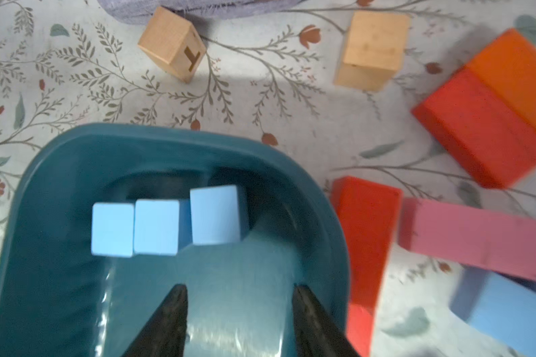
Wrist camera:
Give the horizontal offset in the image from the fingertips to the red-orange block at (497, 112). Right 5.5 inches
wrist view, fingers at the red-orange block at (497, 112), up or down? Up
Is the red-orange block at (497, 112) still farther away than 4 inches along the line the tool tip is pointing? Yes or no? No
